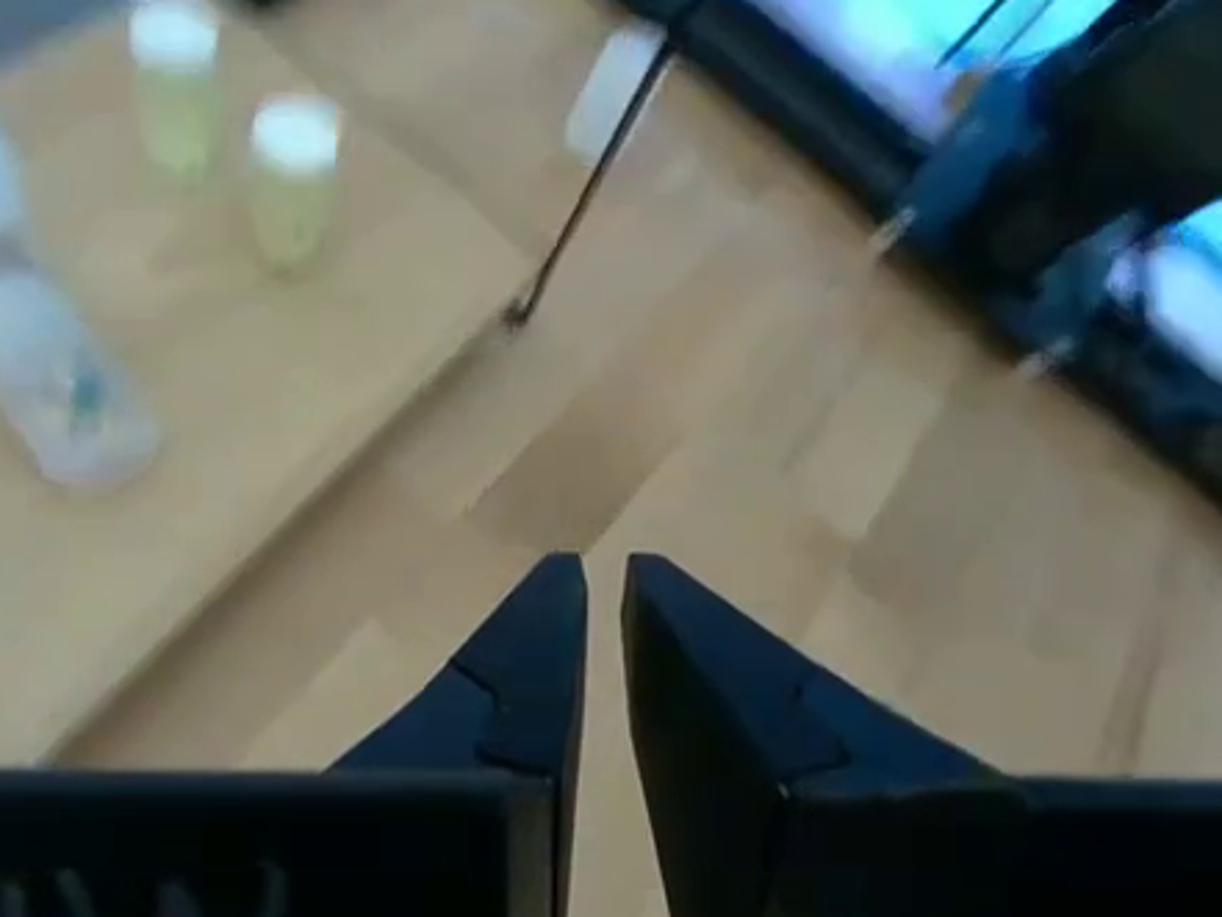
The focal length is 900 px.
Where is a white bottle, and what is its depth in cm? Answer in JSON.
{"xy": [295, 142], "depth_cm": 27.7}
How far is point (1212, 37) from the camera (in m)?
0.36
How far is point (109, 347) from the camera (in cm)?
29.5
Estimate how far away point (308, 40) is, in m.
0.44
